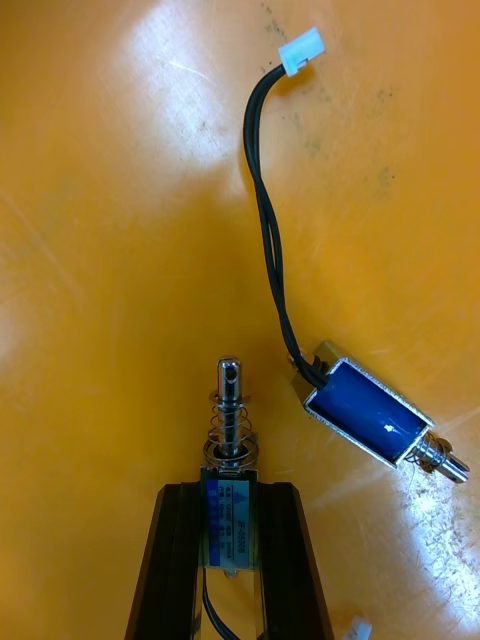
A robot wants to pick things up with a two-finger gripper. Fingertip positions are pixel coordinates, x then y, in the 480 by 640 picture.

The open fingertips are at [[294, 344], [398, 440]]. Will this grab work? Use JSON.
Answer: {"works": false, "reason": "finger_hits_object"}

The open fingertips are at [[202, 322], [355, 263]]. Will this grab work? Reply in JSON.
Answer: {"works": true}

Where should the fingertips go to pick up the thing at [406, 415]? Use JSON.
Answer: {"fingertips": [[220, 315], [337, 270]]}

